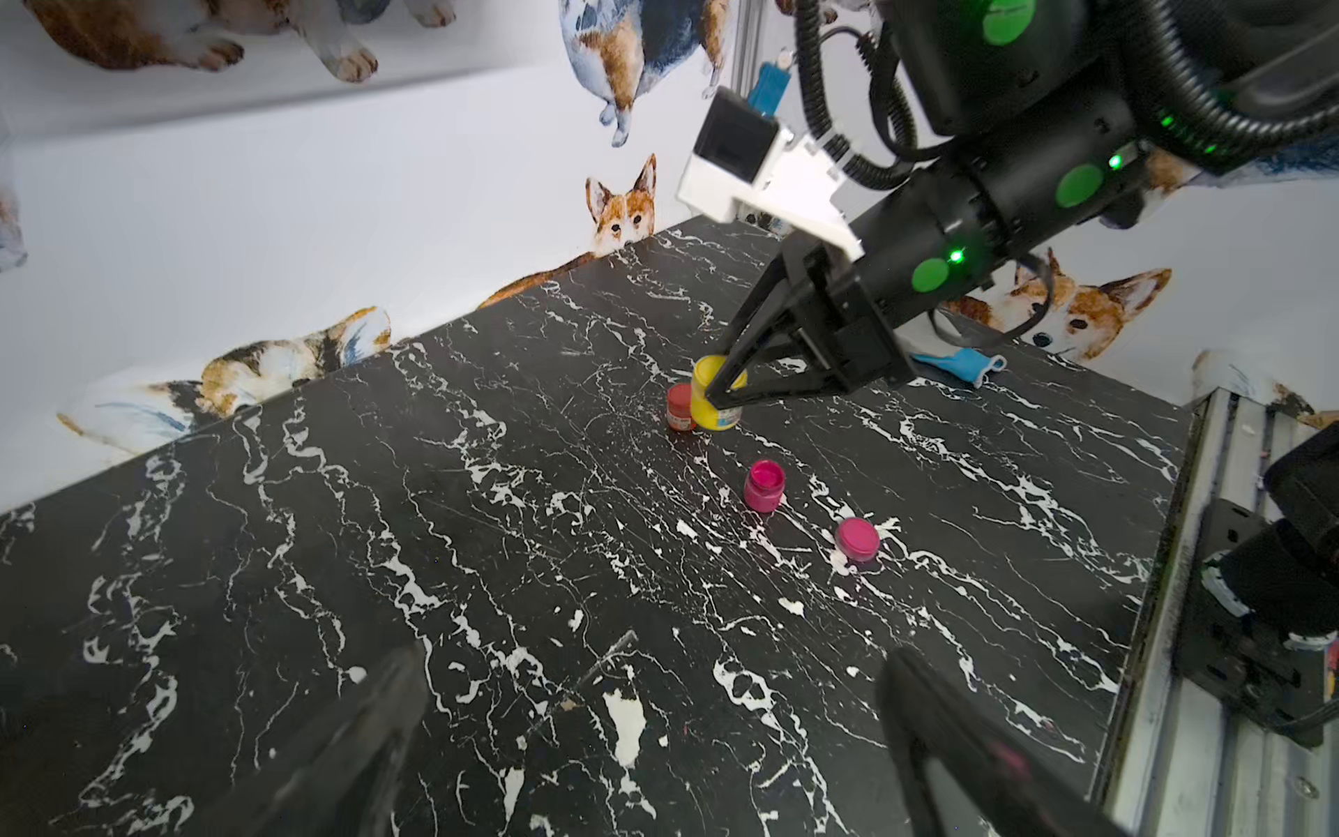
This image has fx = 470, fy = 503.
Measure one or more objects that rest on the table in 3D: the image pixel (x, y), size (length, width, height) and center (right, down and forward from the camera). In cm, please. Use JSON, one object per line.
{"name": "pink paint jar", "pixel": [764, 486], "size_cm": [3.5, 3.0, 3.2], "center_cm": [8.3, 5.8, 41.8]}

